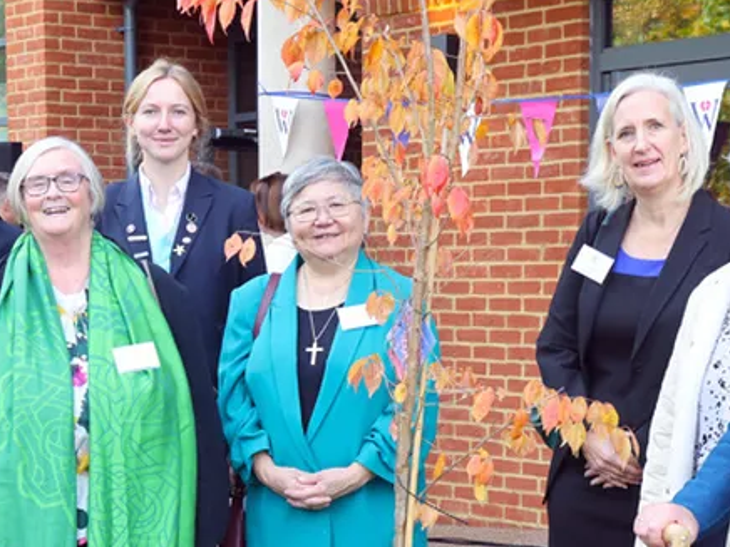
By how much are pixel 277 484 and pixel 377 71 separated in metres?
1.42

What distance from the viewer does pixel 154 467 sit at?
3.73 m

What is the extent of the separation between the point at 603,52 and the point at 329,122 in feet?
4.99

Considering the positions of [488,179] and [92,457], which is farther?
[488,179]

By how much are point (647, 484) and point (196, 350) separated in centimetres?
126

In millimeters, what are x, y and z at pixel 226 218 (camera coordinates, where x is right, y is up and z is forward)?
(-450, 179, 4591)

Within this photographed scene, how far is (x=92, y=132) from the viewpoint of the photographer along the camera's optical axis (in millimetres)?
10214

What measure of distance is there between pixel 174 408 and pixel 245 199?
43.6 inches

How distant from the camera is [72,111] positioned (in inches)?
396

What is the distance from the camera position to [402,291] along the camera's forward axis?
3.76m

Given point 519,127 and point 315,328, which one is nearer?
point 519,127

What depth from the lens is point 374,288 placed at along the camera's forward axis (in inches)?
142

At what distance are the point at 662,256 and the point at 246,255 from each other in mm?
1090

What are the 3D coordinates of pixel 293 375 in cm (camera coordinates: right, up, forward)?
(-20, -29, 394)

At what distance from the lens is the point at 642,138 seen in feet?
12.2

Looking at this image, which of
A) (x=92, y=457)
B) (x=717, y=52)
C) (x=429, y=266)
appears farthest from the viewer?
(x=717, y=52)

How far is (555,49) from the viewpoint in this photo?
7.91 metres

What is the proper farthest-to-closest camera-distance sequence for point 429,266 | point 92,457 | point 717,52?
point 717,52 → point 92,457 → point 429,266

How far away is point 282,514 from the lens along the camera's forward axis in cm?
394

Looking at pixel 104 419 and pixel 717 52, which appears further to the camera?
pixel 717 52

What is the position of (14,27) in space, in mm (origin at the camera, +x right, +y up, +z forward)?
(-2538, 1781, 10186)

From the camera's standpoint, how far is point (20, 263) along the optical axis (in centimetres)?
376

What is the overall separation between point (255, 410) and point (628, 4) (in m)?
4.51
